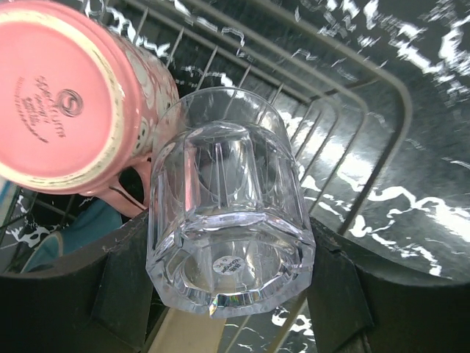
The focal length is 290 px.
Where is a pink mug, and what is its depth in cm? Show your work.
Pixel: (85, 97)
Opposite edges: (49, 192), (97, 23)
Span in pixels = sqrt((97 - 49)^2 + (192 - 23)^2) = 176 px
Physical span ≈ 8.0 cm
Distance = focal length * physical span / span in pixels = 290 * 8.0 / 176 = 13.2 cm
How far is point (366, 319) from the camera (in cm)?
6.5
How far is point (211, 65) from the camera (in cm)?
25.3
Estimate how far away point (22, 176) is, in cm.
13.1
